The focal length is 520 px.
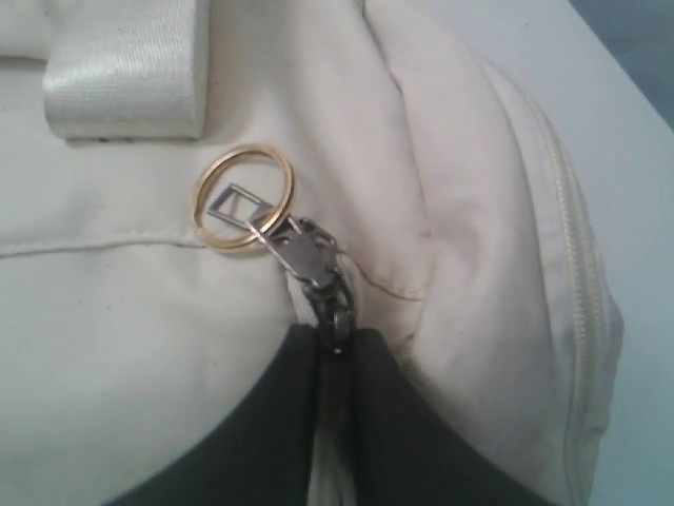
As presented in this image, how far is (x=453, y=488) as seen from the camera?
6.3cm

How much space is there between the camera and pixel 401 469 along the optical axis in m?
0.067

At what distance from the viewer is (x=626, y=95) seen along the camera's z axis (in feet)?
1.189

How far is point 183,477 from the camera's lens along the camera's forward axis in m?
0.064

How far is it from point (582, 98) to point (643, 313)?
15.6 centimetres

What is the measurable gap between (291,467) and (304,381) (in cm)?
2.4

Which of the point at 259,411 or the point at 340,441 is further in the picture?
the point at 340,441

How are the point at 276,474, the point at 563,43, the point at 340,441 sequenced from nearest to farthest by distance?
the point at 276,474 → the point at 340,441 → the point at 563,43

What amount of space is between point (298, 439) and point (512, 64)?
0.310 meters

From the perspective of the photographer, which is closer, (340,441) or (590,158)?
(340,441)

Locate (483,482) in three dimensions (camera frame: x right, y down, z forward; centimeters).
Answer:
(1.8, 3.1, 6.5)

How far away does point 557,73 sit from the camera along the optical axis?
0.342 meters

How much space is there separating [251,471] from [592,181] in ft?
1.141

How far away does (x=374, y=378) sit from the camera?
93mm

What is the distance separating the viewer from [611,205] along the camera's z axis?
0.359 meters

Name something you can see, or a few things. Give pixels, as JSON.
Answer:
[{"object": "gold ring", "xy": [244, 196]}]

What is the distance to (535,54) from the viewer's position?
33.5cm

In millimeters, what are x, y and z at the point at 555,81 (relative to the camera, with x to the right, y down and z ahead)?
(143, -99, 341)
